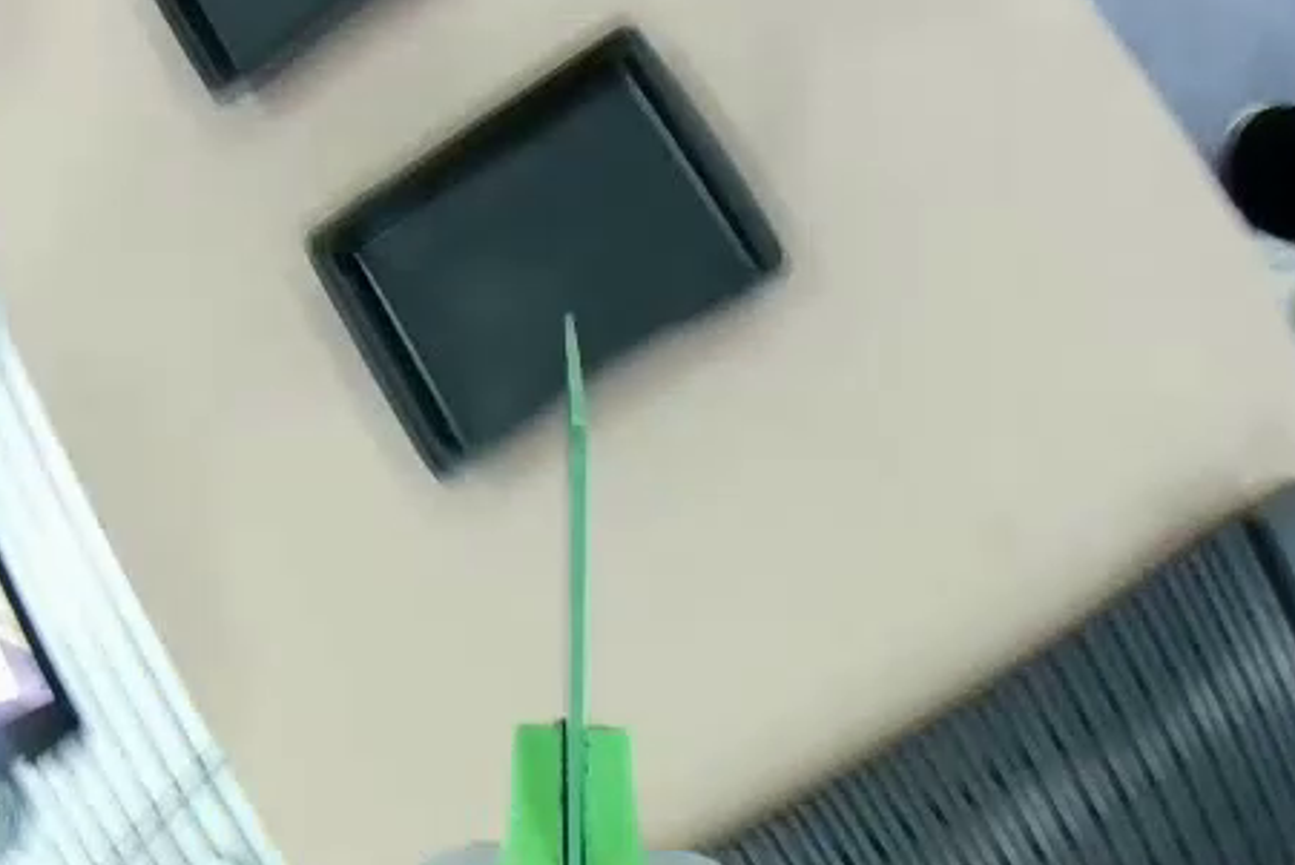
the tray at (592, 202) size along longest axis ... 7.5 in.
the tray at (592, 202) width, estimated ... 5.0 in.
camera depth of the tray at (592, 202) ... 18.8 in.
